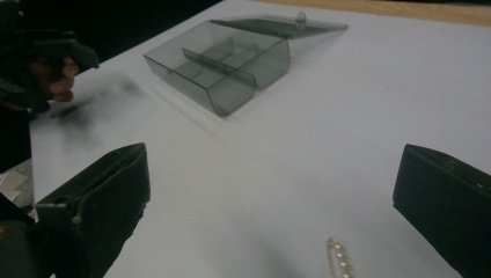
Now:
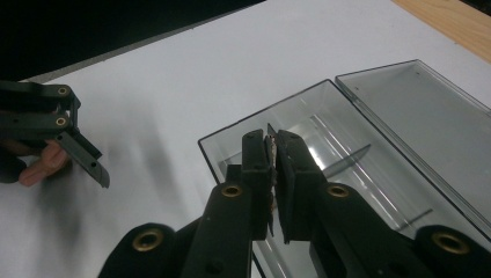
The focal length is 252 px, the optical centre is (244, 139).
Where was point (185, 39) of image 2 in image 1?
[139, 47]
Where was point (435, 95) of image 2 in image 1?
[274, 23]
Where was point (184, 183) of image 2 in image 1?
[144, 90]
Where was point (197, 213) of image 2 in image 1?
[152, 96]
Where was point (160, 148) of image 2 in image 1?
[129, 85]
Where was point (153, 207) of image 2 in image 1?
[128, 103]
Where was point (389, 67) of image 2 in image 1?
[250, 21]
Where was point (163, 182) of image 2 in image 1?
[132, 93]
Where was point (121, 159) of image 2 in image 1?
[106, 95]
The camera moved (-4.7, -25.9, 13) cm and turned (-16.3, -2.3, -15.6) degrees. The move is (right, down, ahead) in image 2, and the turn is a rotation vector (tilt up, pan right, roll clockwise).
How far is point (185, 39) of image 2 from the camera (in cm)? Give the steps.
Same point in image 1: (139, 47)
Lens distortion: small
Corrected for the turn = (139, 47) rotated by (16.3, 2.3, 15.6) degrees = (177, -73)
Shift in y = -73 − 39 = -112 px
Pixels from centre = -73 − 139 = -212 px
Depth = (focal length × move down − pixels from centre × move ahead) / shift = (252 × (-25.9) − (-212) × 13) / (-112) = (-6526.8 − (-2756)) / (-112) = -3770.8 / (-112) = 33.7 cm
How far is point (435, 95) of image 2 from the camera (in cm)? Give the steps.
Same point in image 1: (274, 23)
Lens distortion: small
Corrected for the turn = (274, 23) rotated by (16.3, 2.3, 15.6) degrees = (339, -63)
Shift in y = -63 − 95 = -158 px
Pixels from centre = -63 − 139 = -202 px
Depth = (focal length × move down − pixels from centre × move ahead) / shift = (252 × (-25.9) − (-202) × 13) / (-158) = (-6526.8 − (-2626)) / (-158) = -3900.8 / (-158) = 24.7 cm
